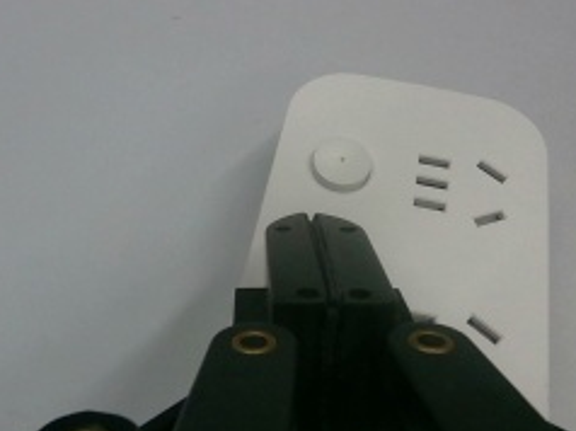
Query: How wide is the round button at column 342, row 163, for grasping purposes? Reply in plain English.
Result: The real-world width of the round button at column 342, row 163 is close to 1.5 centimetres.
